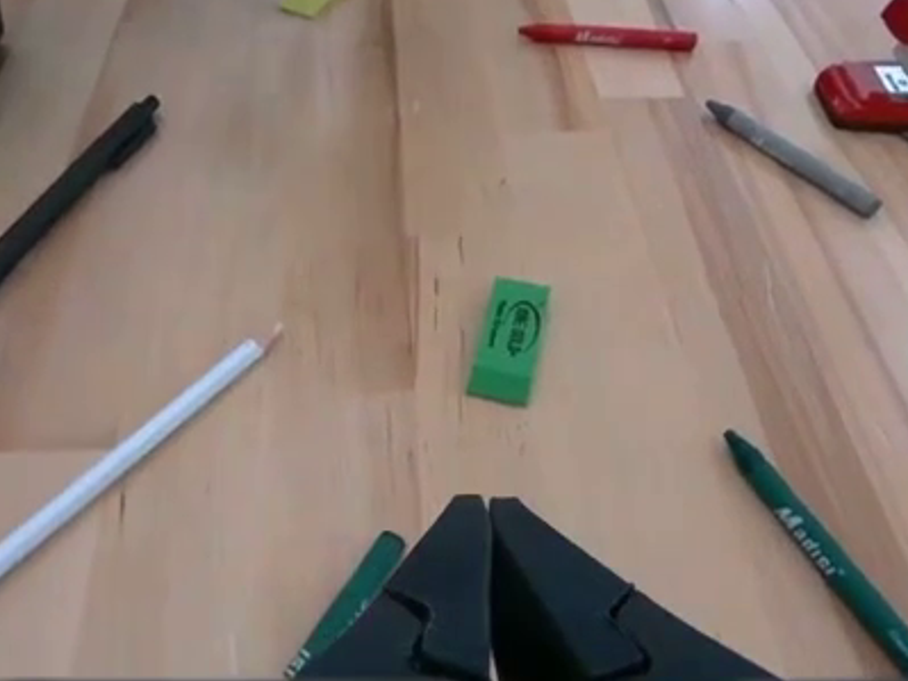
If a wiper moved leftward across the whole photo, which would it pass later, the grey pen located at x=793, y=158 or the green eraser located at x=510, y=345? the green eraser
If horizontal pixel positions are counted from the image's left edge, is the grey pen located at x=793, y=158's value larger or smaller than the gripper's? larger
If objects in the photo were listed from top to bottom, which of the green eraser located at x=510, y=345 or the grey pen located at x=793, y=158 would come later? the green eraser
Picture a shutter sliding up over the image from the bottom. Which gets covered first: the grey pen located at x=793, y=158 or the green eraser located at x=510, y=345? the green eraser
